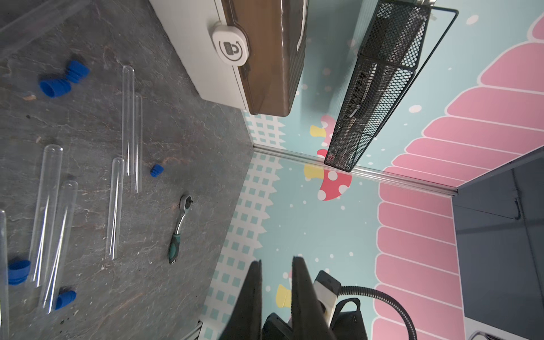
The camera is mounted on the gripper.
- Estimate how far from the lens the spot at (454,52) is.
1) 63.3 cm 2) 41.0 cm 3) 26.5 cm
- 2) 41.0 cm
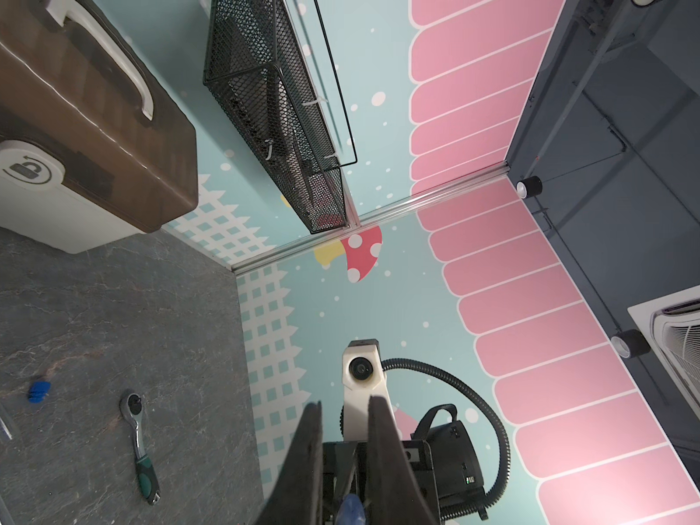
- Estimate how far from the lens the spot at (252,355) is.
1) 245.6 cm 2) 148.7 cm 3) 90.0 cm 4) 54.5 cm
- 3) 90.0 cm
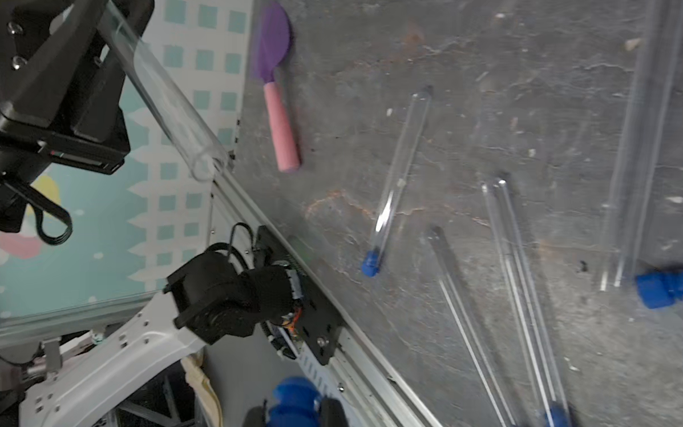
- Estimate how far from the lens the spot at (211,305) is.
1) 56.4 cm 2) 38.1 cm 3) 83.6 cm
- 2) 38.1 cm
